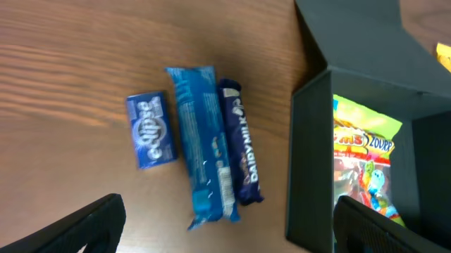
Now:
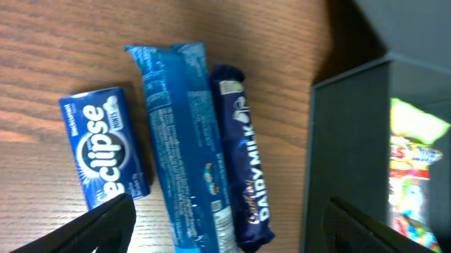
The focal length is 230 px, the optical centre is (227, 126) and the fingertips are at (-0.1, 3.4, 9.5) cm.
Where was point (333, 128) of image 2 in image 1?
[304, 121]
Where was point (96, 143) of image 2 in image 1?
[146, 124]
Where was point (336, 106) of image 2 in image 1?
[305, 106]
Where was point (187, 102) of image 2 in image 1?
[202, 99]
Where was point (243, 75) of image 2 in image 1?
[240, 86]
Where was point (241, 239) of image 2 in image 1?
[238, 195]
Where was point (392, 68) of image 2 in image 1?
[332, 76]
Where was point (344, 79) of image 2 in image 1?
[309, 87]
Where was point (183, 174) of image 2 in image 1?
[199, 143]
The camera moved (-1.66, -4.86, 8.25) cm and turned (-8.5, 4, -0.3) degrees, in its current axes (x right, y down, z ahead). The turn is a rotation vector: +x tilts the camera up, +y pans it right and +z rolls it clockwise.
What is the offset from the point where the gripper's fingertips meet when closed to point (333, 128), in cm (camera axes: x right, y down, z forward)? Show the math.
Match in image 1: (304, 121)
Lens distortion: small
Without the rotation = (304, 121) rotated by (8.5, -4, 0.3) degrees = (288, 87)
Disparity in x = 288 - 333 = -45 px
Pixels from centre = 288 - 227 = 61 px
Depth = (focal length * move right - pixels from centre * move ahead) / disparity = (230 * (-1.66) - 61 * 8.25) / (-45) = (-381.8 - 503.25) / (-45) = -885.05 / (-45) = 19.7 cm
Right of the camera = (x - centre x) * depth / focal length = (333 - 227) * 19.7 / 230 = 9.1 cm
Down from the camera = (y - centre y) * depth / focal length = (128 - 126) * 19.7 / 230 = 0.2 cm
Offset = (right, down, depth) - fingertips = (9.1, 0.2, 19.7) - (-0.1, 3.4, 9.5) = (9.2, -3.2, 10.2) cm
Would closing now pinch that exact spot? no
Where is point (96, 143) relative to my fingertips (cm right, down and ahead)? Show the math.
Match in image 1: (146, 124)
Lens distortion: small
Without the rotation = (146, 124) rotated by (8.5, -4, 0.3) degrees = (126, 89)
Disparity in y = 89 - 143 = -54 px
Pixels from centre = 89 - 126 = -37 px
Depth = (focal length * move down - pixels from centre * move ahead) / disparity = (230 * (-4.86) - (-37) * 8.25) / (-54) = (-1117.8 - (-305.25)) / (-54) = -812.55 / (-54) = 15.0 cm
Right of the camera = (x - centre x) * depth / focal length = (96 - 227) * 15.0 / 230 = -8.5 cm
Down from the camera = (y - centre y) * depth / focal length = (143 - 126) * 15.0 / 230 = 1.1 cm
Offset = (right, down, depth) - fingertips = (-8.5, 1.1, 15.0) - (-0.1, 3.4, 9.5) = (-8.4, -2.3, 5.5) cm
Would closing now pinch that exact spot? no
